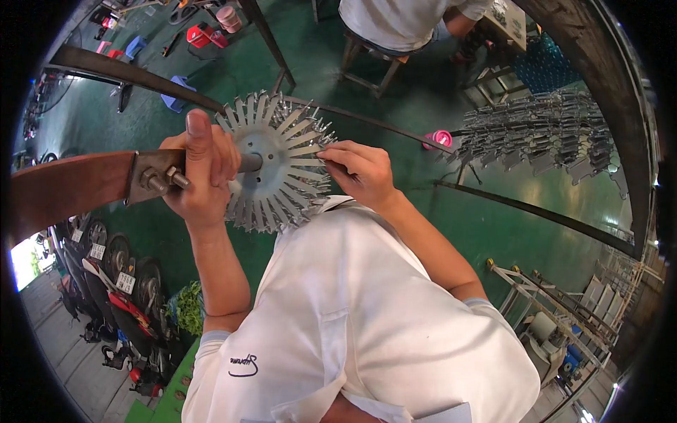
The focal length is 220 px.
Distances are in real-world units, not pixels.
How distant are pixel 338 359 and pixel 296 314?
7.5 cm

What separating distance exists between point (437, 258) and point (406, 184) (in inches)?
53.01

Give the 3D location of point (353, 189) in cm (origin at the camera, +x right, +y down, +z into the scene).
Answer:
(1.7, -2.9, 31.0)

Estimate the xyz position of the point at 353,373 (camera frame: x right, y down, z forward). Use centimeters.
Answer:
(0.9, 12.3, 12.9)

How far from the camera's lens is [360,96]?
1.41 m

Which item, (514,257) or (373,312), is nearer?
(373,312)

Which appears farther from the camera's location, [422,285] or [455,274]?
[455,274]

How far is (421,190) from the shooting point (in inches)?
62.41

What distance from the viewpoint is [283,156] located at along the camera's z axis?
29.4cm

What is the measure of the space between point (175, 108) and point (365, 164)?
1.80 meters

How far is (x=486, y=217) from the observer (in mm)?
1573

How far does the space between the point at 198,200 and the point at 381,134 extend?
160.4cm

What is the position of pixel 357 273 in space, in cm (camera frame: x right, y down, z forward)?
(1.8, 7.1, 23.3)

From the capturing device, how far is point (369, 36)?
571 millimetres

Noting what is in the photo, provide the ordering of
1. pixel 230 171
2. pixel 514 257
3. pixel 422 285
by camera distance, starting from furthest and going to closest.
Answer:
pixel 514 257 → pixel 422 285 → pixel 230 171

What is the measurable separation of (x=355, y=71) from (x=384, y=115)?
0.40m

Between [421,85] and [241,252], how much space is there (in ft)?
6.31

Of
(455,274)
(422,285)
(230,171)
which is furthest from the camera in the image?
(455,274)

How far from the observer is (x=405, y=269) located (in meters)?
0.23

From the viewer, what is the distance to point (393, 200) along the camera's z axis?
1.131 feet

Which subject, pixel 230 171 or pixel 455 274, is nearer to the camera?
pixel 230 171

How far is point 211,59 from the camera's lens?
46.41 inches

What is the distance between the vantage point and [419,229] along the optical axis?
14.06 inches
